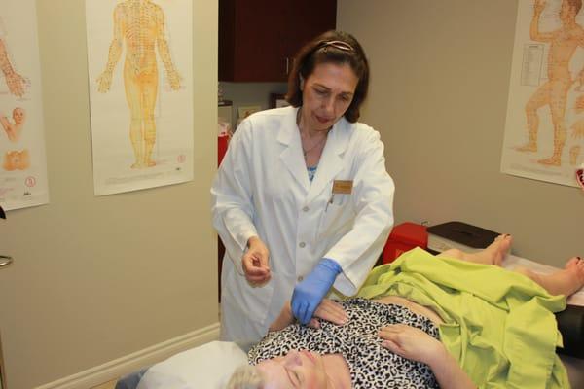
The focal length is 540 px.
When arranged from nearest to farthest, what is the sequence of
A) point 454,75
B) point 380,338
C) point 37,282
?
point 380,338 → point 37,282 → point 454,75

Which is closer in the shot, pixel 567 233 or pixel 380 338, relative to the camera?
pixel 380 338

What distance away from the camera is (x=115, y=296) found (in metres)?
2.30

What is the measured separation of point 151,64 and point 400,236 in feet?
4.82

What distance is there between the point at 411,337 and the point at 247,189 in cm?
70

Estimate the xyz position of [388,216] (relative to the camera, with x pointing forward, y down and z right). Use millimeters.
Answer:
(1512, 62, 272)

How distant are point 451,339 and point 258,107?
204 cm

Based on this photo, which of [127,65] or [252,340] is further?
[127,65]

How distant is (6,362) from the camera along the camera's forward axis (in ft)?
6.67

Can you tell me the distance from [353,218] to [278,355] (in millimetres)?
580

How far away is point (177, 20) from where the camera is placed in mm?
2234

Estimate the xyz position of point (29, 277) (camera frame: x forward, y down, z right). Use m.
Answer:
(2.03, 0.31, -0.99)

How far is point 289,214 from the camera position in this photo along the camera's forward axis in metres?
1.66

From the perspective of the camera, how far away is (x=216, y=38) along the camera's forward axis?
241cm

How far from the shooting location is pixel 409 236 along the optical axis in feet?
8.97

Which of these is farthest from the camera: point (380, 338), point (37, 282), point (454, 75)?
point (454, 75)

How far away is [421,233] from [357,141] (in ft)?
4.02

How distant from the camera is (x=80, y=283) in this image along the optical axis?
2.17m

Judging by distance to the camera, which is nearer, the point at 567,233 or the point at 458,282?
the point at 458,282

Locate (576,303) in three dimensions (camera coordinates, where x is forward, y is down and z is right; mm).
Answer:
(1931, 393, 1021)

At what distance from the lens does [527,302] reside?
5.41 feet

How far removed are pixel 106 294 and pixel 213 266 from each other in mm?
544

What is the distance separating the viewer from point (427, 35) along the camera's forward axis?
2.80m
